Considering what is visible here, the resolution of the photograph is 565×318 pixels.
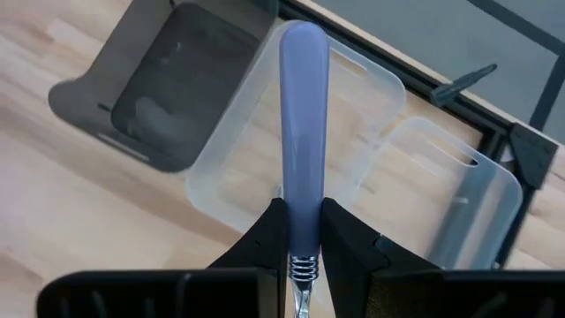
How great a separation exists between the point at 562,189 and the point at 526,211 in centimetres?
7.1

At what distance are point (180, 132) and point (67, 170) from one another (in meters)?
0.129

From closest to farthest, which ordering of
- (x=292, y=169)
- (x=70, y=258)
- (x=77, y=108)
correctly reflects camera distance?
(x=292, y=169), (x=77, y=108), (x=70, y=258)

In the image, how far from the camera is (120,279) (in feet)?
0.114

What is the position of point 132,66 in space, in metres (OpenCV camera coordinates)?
(-0.169, -0.107, 0.325)

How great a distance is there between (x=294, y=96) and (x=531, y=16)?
5.357 feet

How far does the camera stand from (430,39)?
1.150 m

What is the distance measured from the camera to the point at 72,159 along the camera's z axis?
0.314 m

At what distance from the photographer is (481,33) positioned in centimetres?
116.1

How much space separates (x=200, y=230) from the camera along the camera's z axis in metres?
0.318

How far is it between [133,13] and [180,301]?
333 millimetres

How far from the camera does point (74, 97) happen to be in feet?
0.843

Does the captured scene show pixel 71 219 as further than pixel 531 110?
No

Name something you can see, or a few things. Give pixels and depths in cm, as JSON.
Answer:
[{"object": "lavender-handled utensil", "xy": [304, 132], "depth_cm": 9.6}]

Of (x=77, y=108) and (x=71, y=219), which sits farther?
(x=71, y=219)

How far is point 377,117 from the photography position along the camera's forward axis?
0.344 m

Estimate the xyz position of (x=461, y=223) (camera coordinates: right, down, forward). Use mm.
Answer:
(205, 71, 323)

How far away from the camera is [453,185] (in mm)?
343
